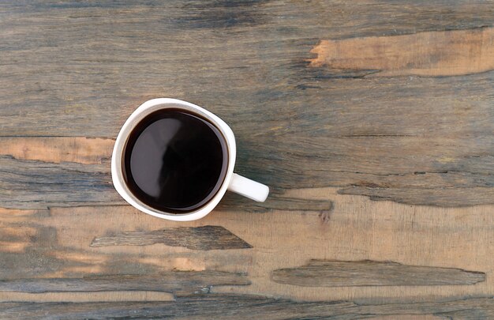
[request] 6 cm: is the white coffee mug at (230, 175) wider than that? True or false?
[reply] True
[request] How wide should I open the fingers to get around the mug handle at (248, 188)?
[reply] It measures about 1.2 cm.
[request] For a two-finger grasp, how wide is the black coffee at (175, 160)?
[reply] 7.7 cm wide.
